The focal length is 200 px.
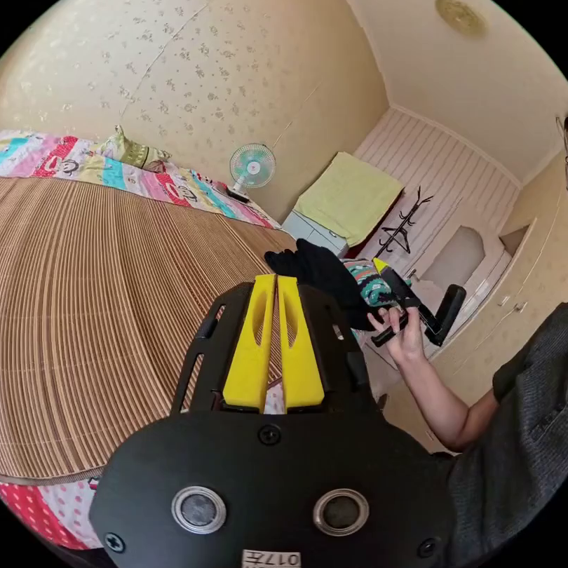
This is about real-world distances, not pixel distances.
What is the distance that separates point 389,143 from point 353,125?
23.27 inches

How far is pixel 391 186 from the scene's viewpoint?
188.7 centimetres

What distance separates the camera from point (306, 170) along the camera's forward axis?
213.7 centimetres

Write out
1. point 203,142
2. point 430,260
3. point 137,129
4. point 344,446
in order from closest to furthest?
point 344,446 < point 137,129 < point 203,142 < point 430,260

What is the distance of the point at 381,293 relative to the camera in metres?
0.77

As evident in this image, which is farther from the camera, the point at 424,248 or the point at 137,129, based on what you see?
the point at 424,248

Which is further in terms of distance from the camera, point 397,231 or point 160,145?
point 397,231

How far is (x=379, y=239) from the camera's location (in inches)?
86.08

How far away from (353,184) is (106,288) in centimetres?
244.3

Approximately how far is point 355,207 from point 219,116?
165.6 centimetres

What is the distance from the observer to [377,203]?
77.64 inches

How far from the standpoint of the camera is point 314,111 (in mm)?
1553

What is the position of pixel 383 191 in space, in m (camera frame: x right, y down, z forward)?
(1.128, -1.045, 1.937)

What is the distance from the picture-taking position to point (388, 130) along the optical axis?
205.8cm

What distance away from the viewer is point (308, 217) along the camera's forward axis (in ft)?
7.53

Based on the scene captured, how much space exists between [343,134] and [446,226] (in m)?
1.66

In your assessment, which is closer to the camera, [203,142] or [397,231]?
[203,142]

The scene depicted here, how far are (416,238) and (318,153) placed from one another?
5.028 ft

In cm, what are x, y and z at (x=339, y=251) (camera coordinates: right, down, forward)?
(60.5, -35.7, 210.9)

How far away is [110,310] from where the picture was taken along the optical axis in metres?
0.26

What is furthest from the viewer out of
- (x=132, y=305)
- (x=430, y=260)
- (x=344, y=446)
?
(x=430, y=260)

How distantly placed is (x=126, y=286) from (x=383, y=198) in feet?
7.76

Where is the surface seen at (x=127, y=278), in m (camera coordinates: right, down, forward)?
(-0.324, -0.010, 0.335)
